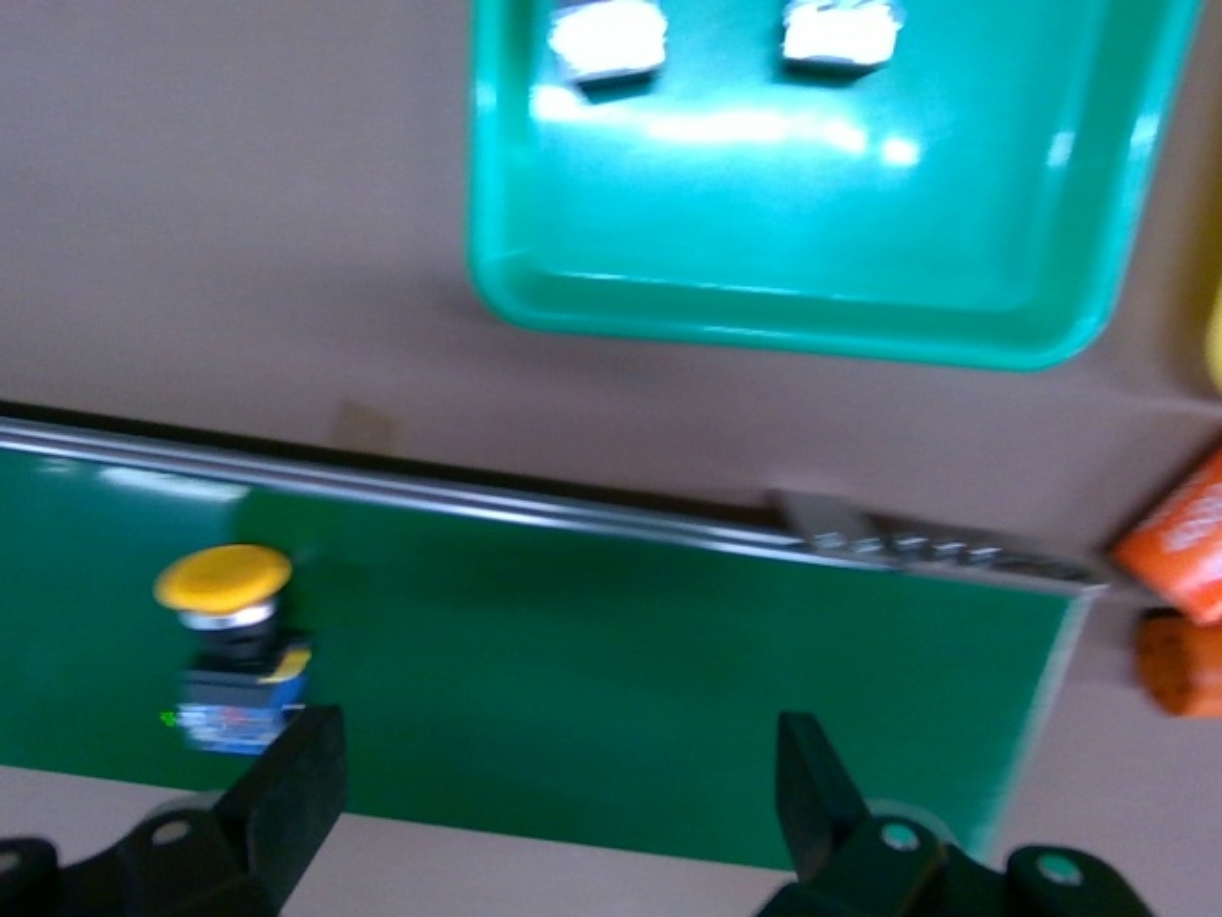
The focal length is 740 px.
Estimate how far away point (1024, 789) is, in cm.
38.5
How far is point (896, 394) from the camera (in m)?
0.32
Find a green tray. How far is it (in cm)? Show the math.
Position in the image: (936, 209)
Edge pixels: (474, 184), (1146, 184)
Apparent size = 1146 - 474 = 672 px
Real size ≈ 25.3 cm
Distance from the camera = focal length × real size / apparent size = 740 × 25.3 / 672 = 27.9 cm
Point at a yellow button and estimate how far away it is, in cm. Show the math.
Position in the image: (218, 581)
Edge pixels: (157, 579), (287, 579)
Apparent size = 287 - 157 = 130 px
Real size ≈ 4.5 cm
Distance from the camera = focal length × real size / apparent size = 740 × 4.5 / 130 = 25.6 cm
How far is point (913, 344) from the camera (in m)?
0.30
